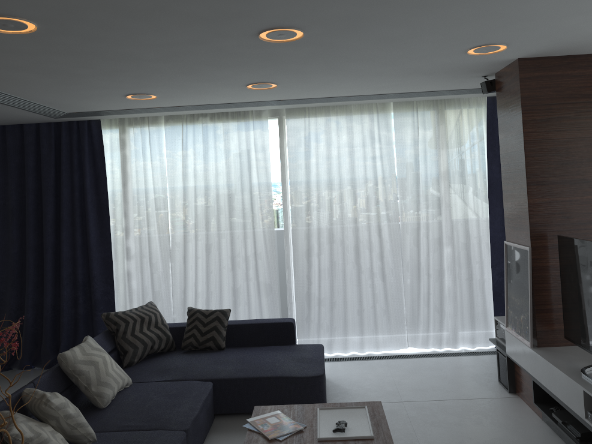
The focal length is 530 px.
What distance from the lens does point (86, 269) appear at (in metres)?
5.65

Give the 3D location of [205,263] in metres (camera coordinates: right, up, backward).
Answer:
(-0.95, -0.43, -5.60)

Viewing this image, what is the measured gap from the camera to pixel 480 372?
15.8 ft

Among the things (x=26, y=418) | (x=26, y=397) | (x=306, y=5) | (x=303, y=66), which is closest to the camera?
(x=306, y=5)

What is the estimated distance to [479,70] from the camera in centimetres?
403

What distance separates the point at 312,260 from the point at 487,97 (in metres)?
2.45

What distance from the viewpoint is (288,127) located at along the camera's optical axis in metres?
5.45

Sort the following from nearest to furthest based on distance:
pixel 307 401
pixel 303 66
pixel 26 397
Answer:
pixel 26 397
pixel 303 66
pixel 307 401

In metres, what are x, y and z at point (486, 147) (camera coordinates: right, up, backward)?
(1.96, 0.77, -5.41)

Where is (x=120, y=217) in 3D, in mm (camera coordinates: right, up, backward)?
(-1868, 51, -5665)

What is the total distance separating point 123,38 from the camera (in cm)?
277

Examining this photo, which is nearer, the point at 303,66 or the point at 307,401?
the point at 303,66

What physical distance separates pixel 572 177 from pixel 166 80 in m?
3.00

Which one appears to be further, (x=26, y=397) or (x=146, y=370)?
(x=146, y=370)

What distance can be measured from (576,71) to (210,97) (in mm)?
2886

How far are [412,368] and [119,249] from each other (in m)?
3.20

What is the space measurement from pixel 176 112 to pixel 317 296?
2.36 m

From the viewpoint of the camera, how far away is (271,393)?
13.6ft

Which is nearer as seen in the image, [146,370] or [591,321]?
[591,321]

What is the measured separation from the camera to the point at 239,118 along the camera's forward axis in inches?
217

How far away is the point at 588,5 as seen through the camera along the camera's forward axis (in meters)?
2.61

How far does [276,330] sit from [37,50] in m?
3.11

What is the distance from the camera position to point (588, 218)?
3.73 metres
